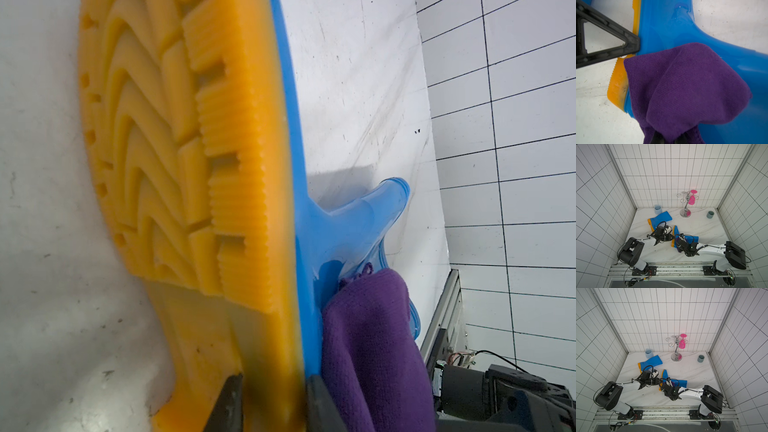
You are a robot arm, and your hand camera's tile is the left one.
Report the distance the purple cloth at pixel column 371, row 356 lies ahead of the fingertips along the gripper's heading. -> 0.029 m in the pointing direction.
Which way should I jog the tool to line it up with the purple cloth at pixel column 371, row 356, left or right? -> It's right for the purple cloth at pixel column 371, row 356.
